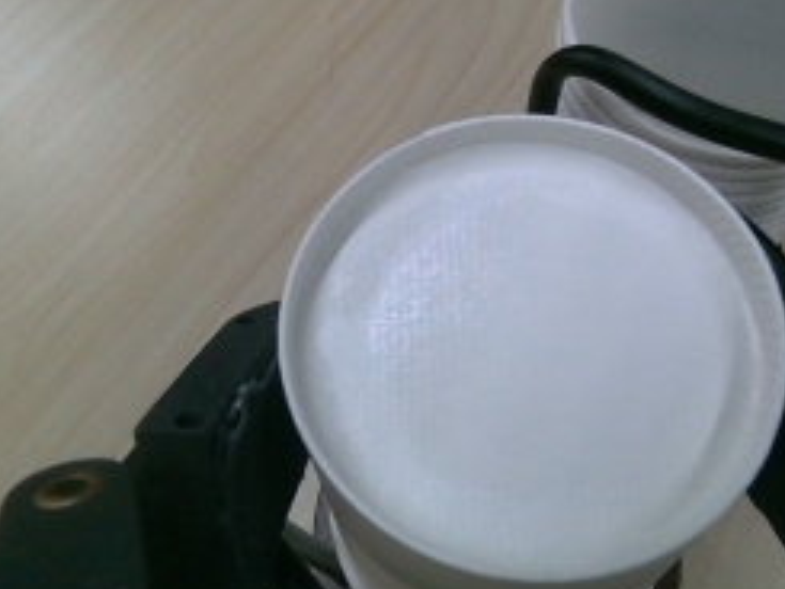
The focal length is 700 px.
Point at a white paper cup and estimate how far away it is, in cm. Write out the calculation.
Pixel: (536, 331)
Opposite edges: (321, 211), (693, 535)
Size in pixels = sqrt((693 - 321)^2 + (535 - 211)^2) = 493 px
Physical size: about 5.2 cm
Depth = focal length * physical size / size in pixels = 700 * 5.2 / 493 = 7.4 cm
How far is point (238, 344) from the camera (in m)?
0.087
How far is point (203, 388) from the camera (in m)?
0.077
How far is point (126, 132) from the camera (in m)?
0.283
